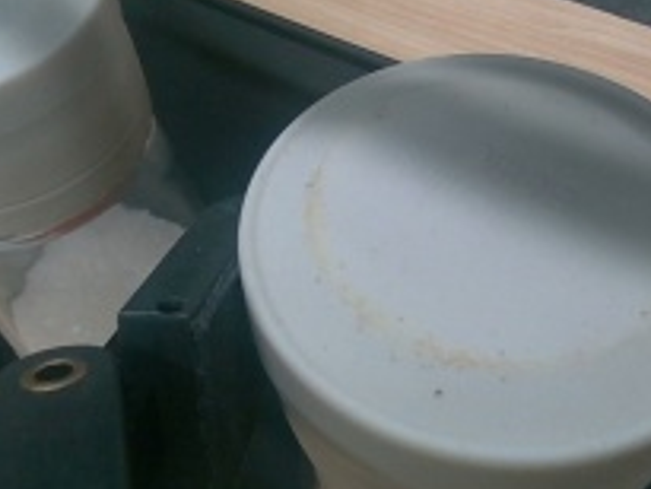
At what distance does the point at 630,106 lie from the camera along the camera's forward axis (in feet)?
0.247

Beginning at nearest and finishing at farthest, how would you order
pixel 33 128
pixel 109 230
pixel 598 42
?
pixel 33 128 → pixel 109 230 → pixel 598 42

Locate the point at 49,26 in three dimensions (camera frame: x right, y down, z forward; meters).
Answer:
(-0.048, -0.038, 0.126)

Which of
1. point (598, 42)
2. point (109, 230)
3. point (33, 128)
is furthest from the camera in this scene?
point (598, 42)

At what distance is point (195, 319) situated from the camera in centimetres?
7.3

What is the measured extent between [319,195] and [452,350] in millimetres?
22

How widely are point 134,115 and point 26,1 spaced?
0.029m

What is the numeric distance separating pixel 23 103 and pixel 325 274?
0.081 metres

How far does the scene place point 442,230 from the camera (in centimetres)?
6.8

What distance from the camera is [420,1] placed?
1.322ft

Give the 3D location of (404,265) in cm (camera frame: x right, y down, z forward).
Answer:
(0.8, 0.2, 6.6)

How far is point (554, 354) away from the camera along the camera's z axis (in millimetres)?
59

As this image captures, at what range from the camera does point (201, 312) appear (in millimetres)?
74

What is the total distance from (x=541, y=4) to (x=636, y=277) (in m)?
0.375

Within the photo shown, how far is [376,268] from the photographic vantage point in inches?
2.61

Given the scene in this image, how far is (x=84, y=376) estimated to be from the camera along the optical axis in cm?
7.0

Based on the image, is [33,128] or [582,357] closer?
[582,357]

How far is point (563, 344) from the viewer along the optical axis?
0.195 ft

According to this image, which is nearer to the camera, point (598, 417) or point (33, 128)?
point (598, 417)

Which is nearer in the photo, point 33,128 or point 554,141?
point 554,141

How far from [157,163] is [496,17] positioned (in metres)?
0.291

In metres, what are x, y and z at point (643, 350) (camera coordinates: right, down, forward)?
(0.028, 0.009, 0.058)

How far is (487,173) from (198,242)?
36mm
